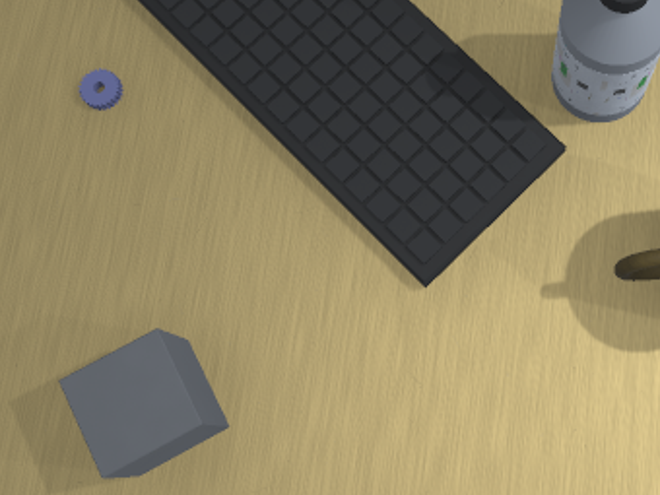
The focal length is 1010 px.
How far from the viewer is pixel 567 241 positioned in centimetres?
64.3

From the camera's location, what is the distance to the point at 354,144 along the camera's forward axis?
66.1 cm

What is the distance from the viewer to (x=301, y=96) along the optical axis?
673 mm

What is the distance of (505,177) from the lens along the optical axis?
640mm

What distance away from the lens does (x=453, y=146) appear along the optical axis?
650 millimetres

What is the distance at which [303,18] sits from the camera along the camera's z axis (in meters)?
0.684

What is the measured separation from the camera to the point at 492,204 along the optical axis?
641 mm
